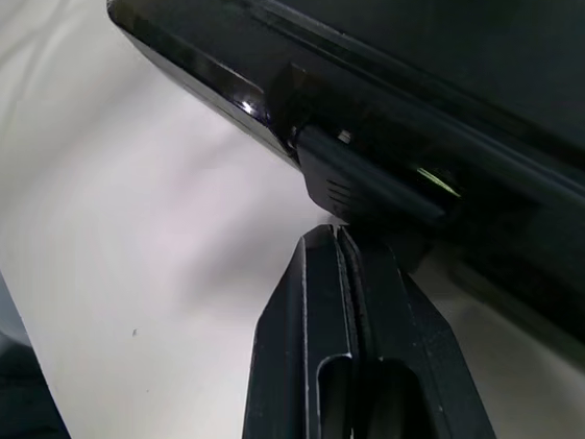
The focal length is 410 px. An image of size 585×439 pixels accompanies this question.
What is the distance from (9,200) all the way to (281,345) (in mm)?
151

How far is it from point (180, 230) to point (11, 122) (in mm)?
109

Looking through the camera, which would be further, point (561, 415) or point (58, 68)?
point (58, 68)

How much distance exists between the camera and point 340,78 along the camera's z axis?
7.0cm

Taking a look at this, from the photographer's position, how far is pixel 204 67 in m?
0.08

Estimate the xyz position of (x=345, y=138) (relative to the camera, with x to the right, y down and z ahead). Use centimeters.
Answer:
(0.9, -1.4, 7.1)

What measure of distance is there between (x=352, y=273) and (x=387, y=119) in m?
0.03

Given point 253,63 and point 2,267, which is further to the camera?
point 2,267

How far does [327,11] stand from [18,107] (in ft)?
0.53

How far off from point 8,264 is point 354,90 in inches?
5.79

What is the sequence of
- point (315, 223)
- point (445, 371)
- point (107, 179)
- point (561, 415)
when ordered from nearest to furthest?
point (445, 371), point (561, 415), point (315, 223), point (107, 179)

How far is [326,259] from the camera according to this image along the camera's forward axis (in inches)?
2.87

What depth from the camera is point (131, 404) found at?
0.12 meters

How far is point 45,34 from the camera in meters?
0.18

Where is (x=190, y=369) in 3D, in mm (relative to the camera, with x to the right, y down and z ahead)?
(-29, 42, 113)

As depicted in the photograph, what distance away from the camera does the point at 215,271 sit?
0.12 m

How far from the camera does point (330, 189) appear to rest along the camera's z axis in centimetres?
8.2

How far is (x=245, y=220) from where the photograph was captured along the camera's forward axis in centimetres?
11.9

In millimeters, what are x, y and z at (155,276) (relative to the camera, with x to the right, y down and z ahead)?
(-42, 18, 125)

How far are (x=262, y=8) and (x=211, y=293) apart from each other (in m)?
0.07

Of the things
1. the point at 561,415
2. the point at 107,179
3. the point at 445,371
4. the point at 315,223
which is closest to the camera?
the point at 445,371

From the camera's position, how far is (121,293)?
0.13 metres

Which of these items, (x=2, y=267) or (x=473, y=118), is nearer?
(x=473, y=118)
